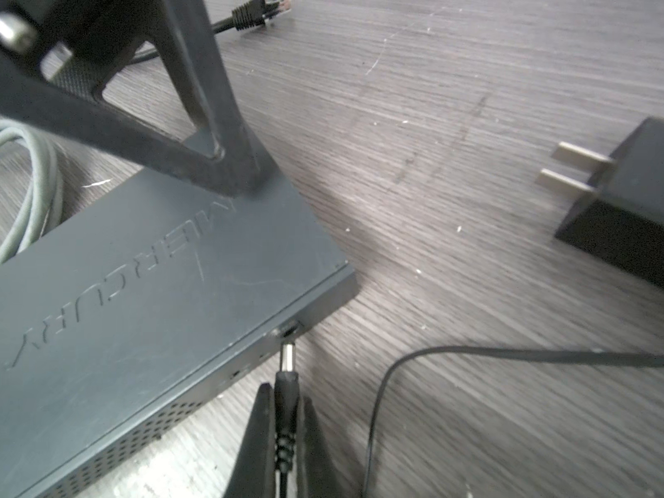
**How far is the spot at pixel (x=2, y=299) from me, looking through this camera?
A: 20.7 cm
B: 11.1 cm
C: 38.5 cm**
B: 11.1 cm

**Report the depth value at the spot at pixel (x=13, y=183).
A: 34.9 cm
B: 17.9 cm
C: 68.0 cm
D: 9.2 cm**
B: 17.9 cm

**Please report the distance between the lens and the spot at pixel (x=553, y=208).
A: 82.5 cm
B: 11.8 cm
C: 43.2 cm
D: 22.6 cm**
B: 11.8 cm

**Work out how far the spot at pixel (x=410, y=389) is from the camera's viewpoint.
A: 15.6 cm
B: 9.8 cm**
B: 9.8 cm

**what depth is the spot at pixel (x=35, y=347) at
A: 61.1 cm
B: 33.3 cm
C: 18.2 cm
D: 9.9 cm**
D: 9.9 cm

